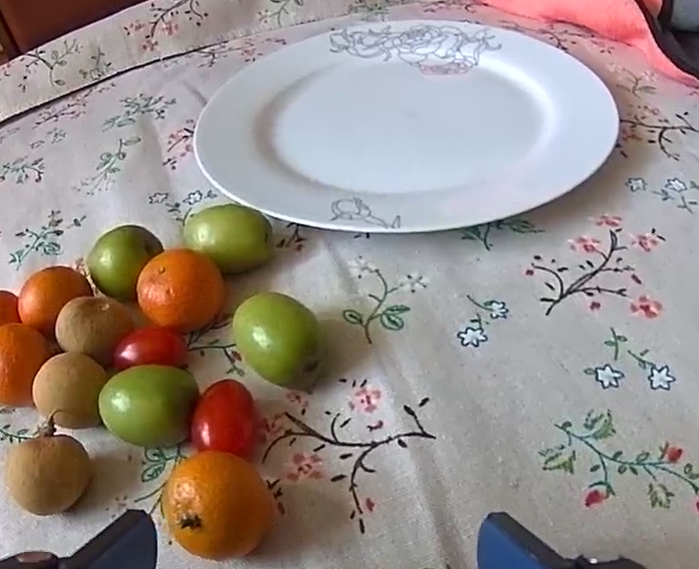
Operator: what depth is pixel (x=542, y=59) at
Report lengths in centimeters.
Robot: 34.1 centimeters
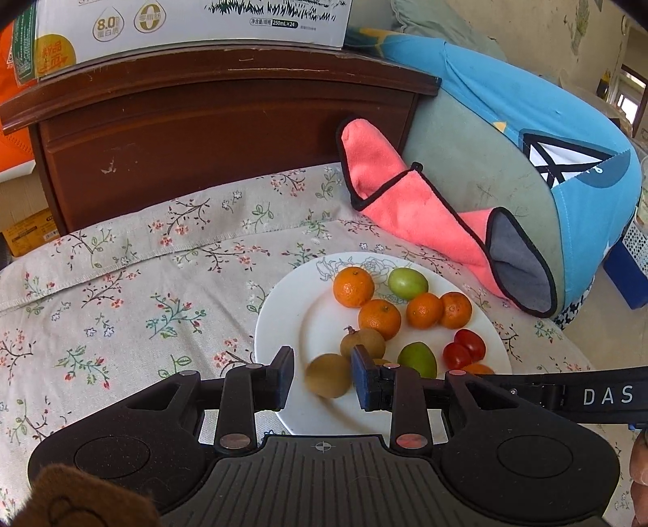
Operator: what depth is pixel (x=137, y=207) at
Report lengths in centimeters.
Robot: 25.0 centimeters
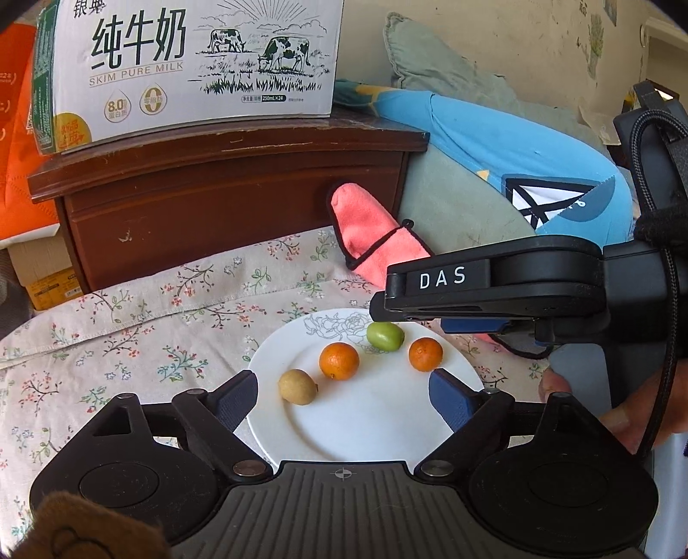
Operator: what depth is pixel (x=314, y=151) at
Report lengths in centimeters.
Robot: 33.2 centimeters
